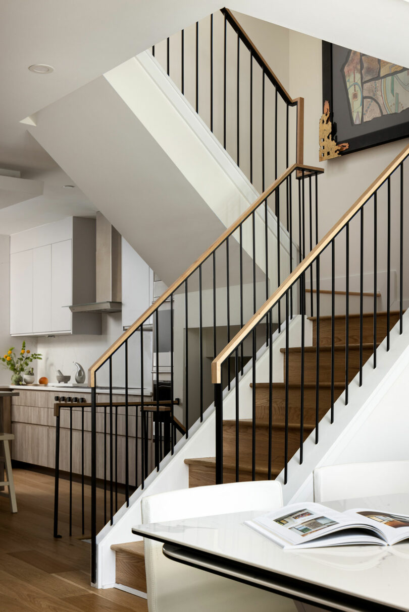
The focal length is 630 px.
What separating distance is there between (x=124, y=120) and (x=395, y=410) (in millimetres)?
2316

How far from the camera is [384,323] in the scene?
13.2ft

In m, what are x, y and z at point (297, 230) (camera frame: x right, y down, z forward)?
(0.84, -0.69, 5.74)

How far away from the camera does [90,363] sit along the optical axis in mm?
7605

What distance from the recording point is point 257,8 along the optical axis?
2648 millimetres

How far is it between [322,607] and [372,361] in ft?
7.09

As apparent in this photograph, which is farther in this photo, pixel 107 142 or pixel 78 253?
pixel 78 253

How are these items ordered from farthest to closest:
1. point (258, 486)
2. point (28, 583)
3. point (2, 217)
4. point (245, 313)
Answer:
point (2, 217) → point (245, 313) → point (28, 583) → point (258, 486)

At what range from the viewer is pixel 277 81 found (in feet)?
15.3

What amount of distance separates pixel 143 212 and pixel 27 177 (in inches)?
71.3

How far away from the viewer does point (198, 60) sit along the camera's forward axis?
18.3 feet

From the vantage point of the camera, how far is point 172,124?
4.03 m

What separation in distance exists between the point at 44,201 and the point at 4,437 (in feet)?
8.48

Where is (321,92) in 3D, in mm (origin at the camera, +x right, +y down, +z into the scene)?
(1056, -1924, 5699)

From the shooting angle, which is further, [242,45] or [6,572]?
[242,45]

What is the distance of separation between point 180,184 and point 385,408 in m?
2.00

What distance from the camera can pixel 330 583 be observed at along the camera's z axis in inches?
44.4

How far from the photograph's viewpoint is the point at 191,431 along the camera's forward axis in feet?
12.2

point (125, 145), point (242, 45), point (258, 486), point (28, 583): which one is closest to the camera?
point (258, 486)

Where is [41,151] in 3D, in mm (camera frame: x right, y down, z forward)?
(-1282, -1215, 4973)

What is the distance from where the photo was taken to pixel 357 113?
5180 mm

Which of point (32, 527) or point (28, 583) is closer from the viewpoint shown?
point (28, 583)

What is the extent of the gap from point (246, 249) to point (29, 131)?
1.71 m
